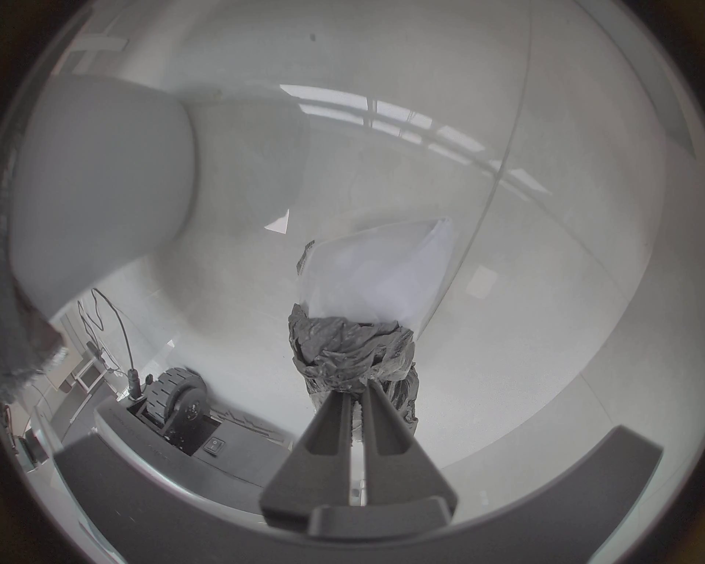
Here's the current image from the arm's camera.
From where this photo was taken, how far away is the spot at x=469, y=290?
18 cm.
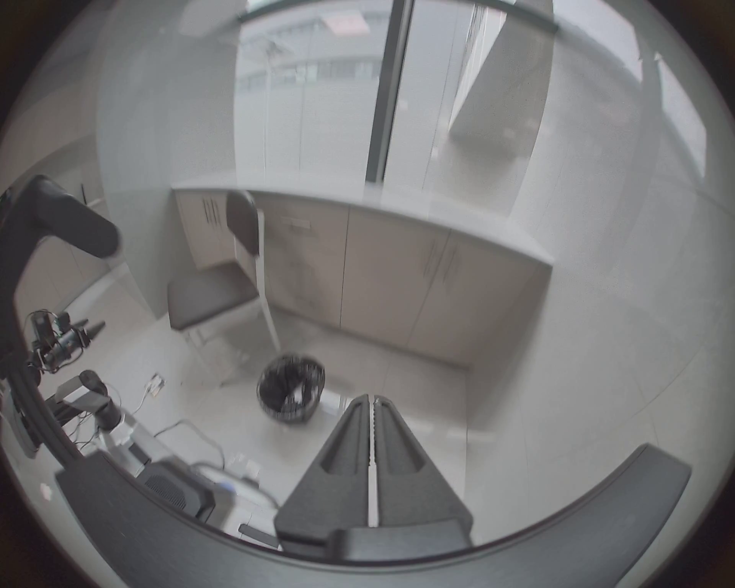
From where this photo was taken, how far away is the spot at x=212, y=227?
95 cm.
